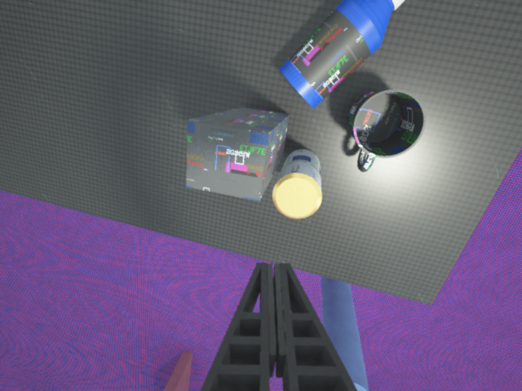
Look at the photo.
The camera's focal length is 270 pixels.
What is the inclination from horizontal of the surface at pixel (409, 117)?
89°
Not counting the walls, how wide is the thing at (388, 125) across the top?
6.9 cm
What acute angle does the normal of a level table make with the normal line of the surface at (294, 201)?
0°
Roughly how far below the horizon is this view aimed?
66°
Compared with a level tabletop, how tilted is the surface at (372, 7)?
35°
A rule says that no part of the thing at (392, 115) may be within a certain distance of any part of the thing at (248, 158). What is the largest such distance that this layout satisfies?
7.9 cm
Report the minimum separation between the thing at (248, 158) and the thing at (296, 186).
0.7 cm
